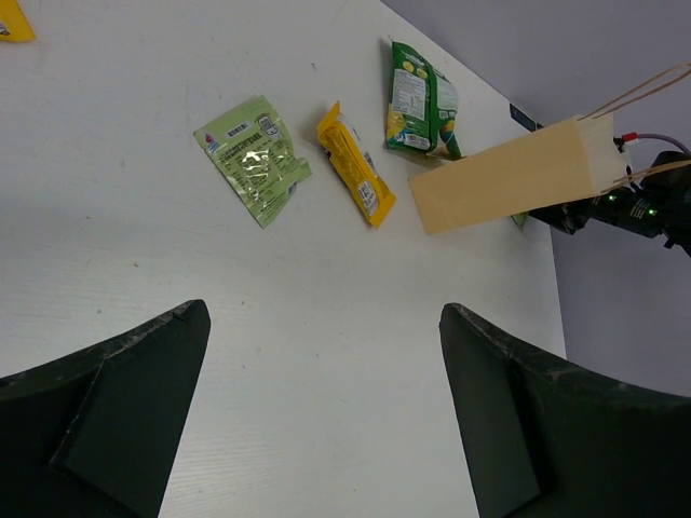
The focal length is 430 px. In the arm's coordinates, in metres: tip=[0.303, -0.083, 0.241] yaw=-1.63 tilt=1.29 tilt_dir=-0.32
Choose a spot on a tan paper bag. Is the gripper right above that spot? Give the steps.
Tan paper bag: at (517, 175)
Going straight down, the gripper lands at: (130, 354)
Gap right in the picture ≈ 0.327 m
Gap up in the picture ≈ 0.203 m
Picture right, in the arm's axes = (cos(yaw), sin(yaw)) = (cos(-1.63), sin(-1.63)) = (-0.059, -0.998)
Picture up, in the arm's axes = (-sin(yaw), cos(yaw)) = (0.998, -0.059)
Move = gap right × picture right + gap up × picture up = 0.327 × (-0.059, -0.998) + 0.203 × (0.998, -0.059) = (0.183, -0.338) m
Goal = tip + move = (0.303, -0.083) + (0.183, -0.338) = (0.486, -0.421) m
Length of the move = √(0.183² + (-0.338)²) = 0.384 m
Lined up (within 0.02 m)? 0.384 ≥ 0.02, so no
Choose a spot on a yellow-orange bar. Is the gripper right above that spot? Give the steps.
Yellow-orange bar: at (354, 177)
Going straight down, the gripper lands at: (130, 354)
Gap right in the picture ≈ 0.198 m
Gap up in the picture ≈ 0.203 m
Picture right, in the arm's axes = (cos(yaw), sin(yaw)) = (cos(-1.63), sin(-1.63)) = (-0.059, -0.998)
Picture up, in the arm's axes = (-sin(yaw), cos(yaw)) = (0.998, -0.059)
Move = gap right × picture right + gap up × picture up = 0.198 × (-0.059, -0.998) + 0.203 × (0.998, -0.059) = (0.191, -0.210) m
Goal = tip + move = (0.303, -0.083) + (0.191, -0.210) = (0.494, -0.293) m
Length of the move = √(0.191² + (-0.210)²) = 0.284 m
Lined up (within 0.02 m)? 0.284 ≥ 0.02, so no
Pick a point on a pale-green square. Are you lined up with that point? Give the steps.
Pale-green square: at (252, 159)
Going straight down, the gripper lands at: (130, 354)
Gap right in the picture ≈ 0.077 m
Gap up in the picture ≈ 0.185 m
Picture right, in the arm's axes = (cos(yaw), sin(yaw)) = (cos(-1.63), sin(-1.63)) = (-0.059, -0.998)
Picture up, in the arm's axes = (-sin(yaw), cos(yaw)) = (0.998, -0.059)
Move = gap right × picture right + gap up × picture up = 0.077 × (-0.059, -0.998) + 0.185 × (0.998, -0.059) = (0.180, -0.088) m
Goal = tip + move = (0.303, -0.083) + (0.180, -0.088) = (0.483, -0.171) m
Length of the move = √(0.180² + (-0.088)²) = 0.200 m
Lined up (within 0.02 m)? 0.200 ≥ 0.02, so no
